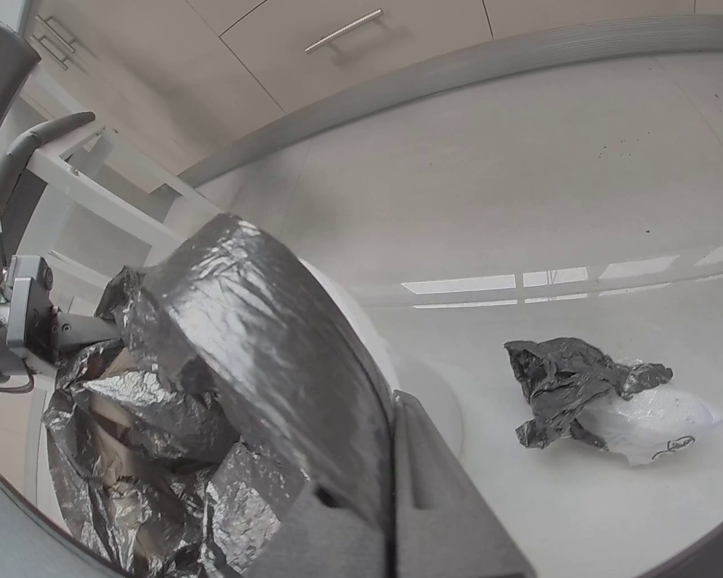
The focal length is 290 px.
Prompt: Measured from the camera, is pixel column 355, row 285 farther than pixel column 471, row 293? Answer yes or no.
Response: yes

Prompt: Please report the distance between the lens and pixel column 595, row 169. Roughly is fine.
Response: 30 cm

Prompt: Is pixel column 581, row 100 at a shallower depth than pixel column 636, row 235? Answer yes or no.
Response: no

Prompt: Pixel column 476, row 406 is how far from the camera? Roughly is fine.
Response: 30 cm

